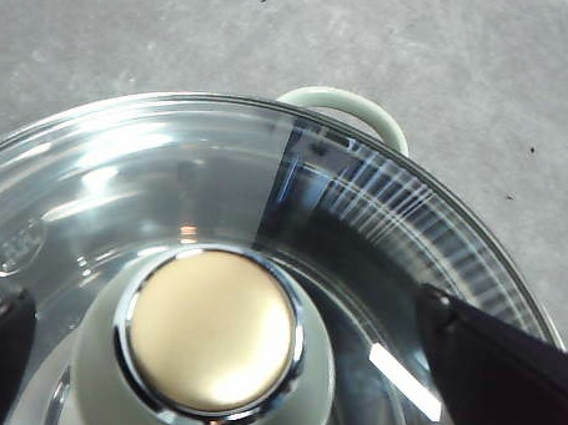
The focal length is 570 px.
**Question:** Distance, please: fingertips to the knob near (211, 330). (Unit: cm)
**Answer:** Roughly 0.8 cm.

